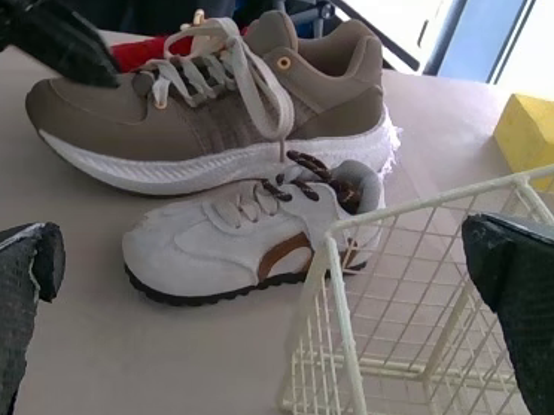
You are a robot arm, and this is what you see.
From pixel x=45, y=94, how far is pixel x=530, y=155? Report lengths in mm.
~396 mm

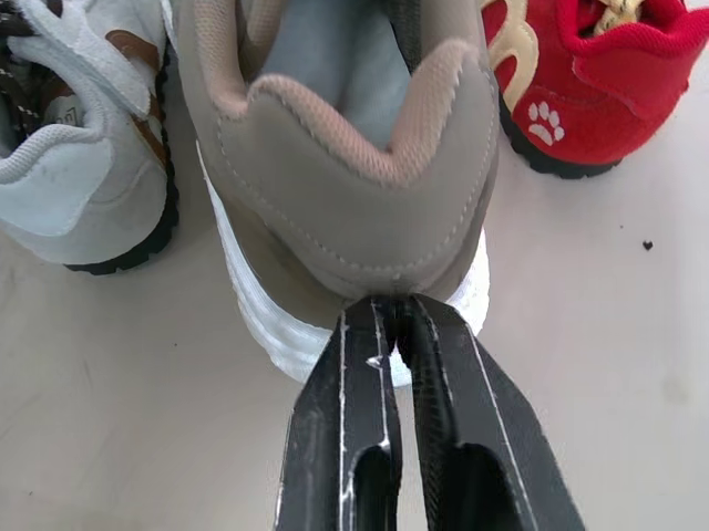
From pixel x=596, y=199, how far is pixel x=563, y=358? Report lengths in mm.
~72 mm

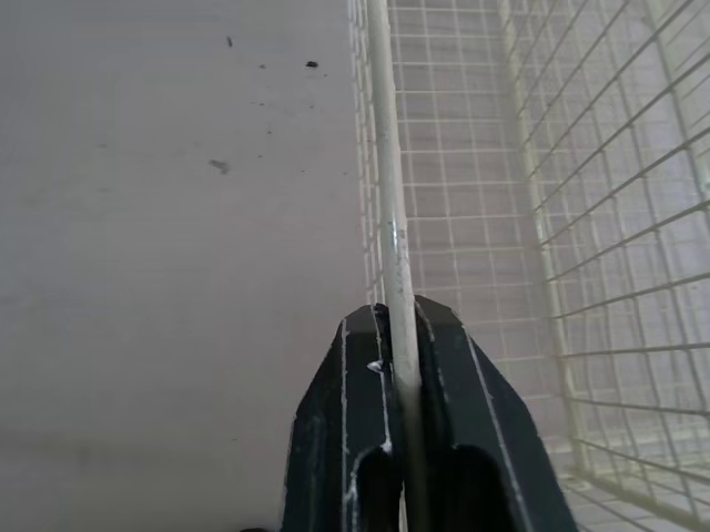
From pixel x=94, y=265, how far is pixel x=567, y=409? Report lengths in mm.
~209 mm

